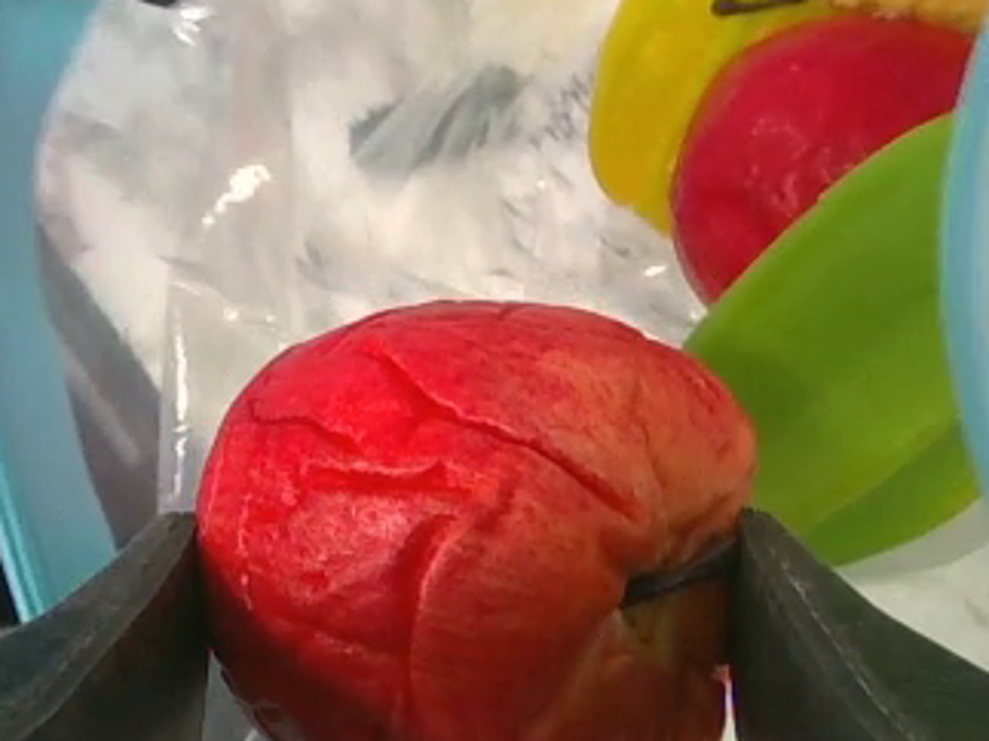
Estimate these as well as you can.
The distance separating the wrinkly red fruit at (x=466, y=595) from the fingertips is 1.5 in.
